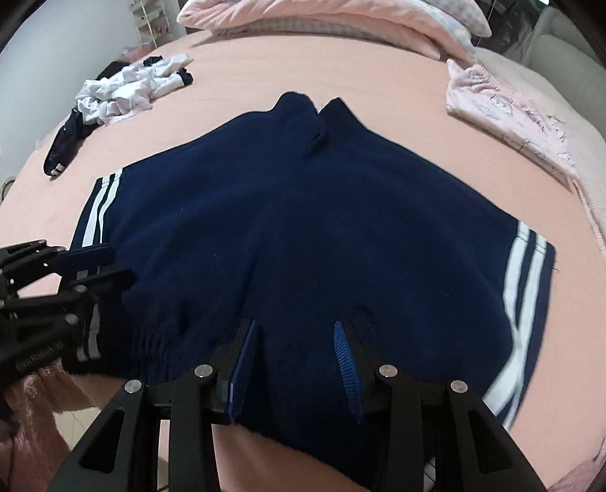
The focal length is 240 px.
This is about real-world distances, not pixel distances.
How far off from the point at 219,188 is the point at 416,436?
0.613 feet

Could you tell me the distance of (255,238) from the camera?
0.500 feet

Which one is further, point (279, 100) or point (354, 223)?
point (279, 100)

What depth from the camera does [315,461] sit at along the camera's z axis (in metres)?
0.09

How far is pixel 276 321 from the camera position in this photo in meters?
0.13

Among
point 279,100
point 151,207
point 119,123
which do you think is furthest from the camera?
point 119,123

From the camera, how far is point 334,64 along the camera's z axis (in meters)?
0.33

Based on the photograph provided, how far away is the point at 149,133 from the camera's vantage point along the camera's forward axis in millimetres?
249

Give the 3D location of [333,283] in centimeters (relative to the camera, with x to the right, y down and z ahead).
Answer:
(1.8, 2.1, 13.6)

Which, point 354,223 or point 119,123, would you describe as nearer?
point 354,223

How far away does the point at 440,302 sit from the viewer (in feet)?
0.41

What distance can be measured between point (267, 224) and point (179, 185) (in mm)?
93

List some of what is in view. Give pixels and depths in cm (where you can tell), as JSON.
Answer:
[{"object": "folded pale pink garment", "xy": [507, 113]}, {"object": "pink duvet", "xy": [318, 7]}, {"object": "bed", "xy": [377, 81], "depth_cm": 28.2}]

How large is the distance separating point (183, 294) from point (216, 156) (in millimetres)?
127

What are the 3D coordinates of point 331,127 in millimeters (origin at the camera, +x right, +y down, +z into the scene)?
(27, -112, 209)

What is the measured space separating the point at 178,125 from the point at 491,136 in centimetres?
39.6

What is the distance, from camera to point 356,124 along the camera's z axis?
21.4 cm

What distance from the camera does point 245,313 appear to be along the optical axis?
0.425 ft
